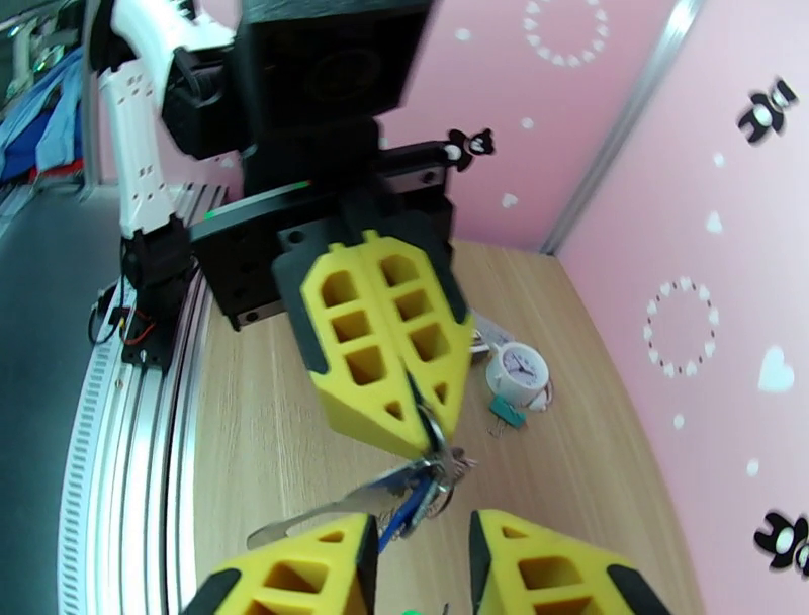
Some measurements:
Find: distance between gripper tips and the keys at (438, 473). 2.6 cm
